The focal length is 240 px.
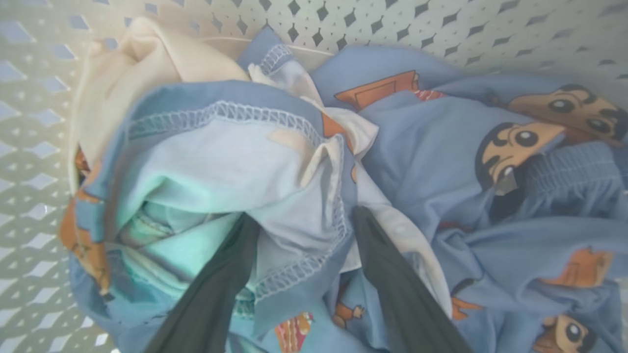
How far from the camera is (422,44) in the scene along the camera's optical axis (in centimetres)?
9.4

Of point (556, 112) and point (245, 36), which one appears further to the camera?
point (245, 36)

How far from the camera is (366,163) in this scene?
0.316 ft

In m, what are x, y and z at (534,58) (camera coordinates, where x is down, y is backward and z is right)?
(-0.041, -0.083, 0.079)

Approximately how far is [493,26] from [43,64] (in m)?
0.144

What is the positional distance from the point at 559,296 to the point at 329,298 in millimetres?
76

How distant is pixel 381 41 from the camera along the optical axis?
0.323ft

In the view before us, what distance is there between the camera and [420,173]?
0.084 meters

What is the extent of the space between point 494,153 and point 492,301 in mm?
47

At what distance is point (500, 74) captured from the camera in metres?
0.092

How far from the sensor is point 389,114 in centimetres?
9.4

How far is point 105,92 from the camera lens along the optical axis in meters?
0.085

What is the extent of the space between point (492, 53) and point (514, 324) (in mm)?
105

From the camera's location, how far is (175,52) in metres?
0.088

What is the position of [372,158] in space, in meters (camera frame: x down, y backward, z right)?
(-0.005, -0.095, 0.023)

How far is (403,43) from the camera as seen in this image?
9.7 cm

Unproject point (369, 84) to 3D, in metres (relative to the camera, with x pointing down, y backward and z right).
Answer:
(-0.037, -0.101, 0.024)

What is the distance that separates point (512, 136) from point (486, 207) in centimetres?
2.5

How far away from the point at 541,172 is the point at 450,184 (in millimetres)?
29

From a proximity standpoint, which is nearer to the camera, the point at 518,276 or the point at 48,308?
the point at 518,276
